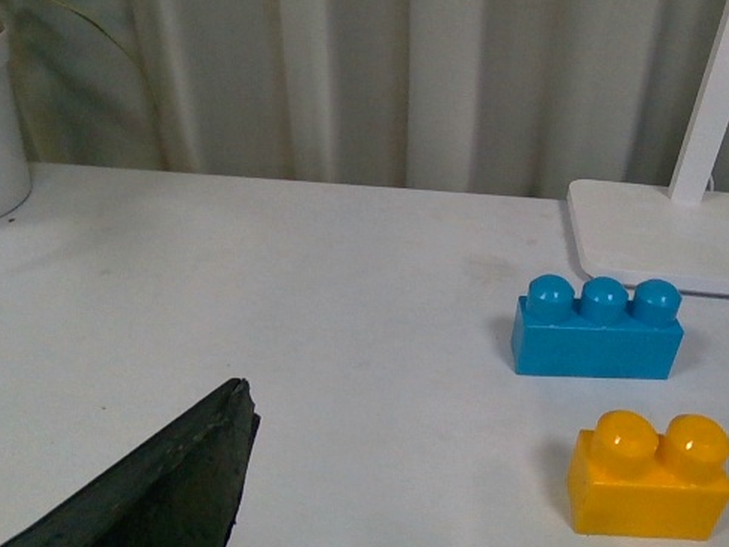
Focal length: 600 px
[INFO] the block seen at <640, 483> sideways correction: right by 8 centimetres
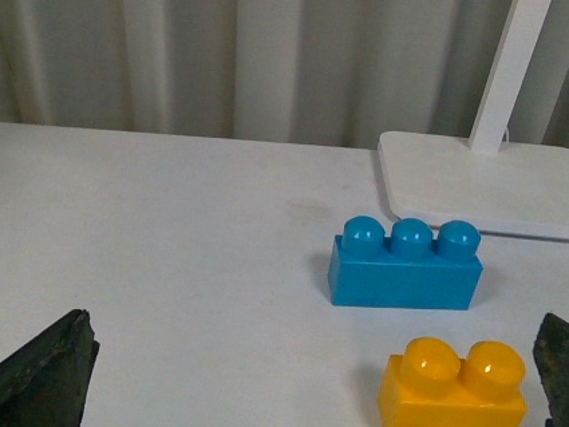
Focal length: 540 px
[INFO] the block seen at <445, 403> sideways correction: right by 8 centimetres
